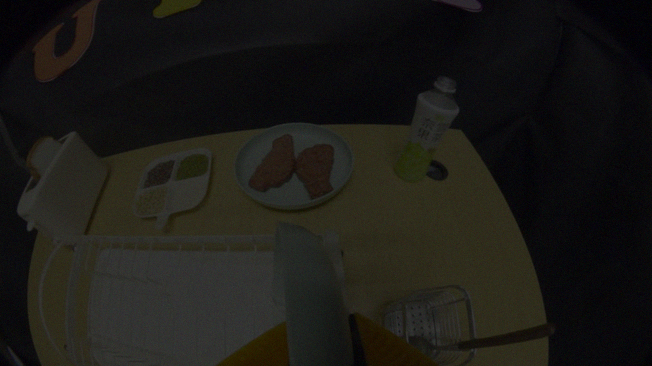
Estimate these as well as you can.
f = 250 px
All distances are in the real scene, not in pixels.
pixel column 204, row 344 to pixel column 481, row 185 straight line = 0.610 m
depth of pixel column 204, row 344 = 0.231 m
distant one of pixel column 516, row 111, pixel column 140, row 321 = Pixel column 516, row 111
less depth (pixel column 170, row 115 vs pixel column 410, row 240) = Pixel column 410, row 240
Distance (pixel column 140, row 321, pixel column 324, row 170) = 0.433 m
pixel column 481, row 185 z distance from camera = 0.464 m
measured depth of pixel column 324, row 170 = 0.439 m
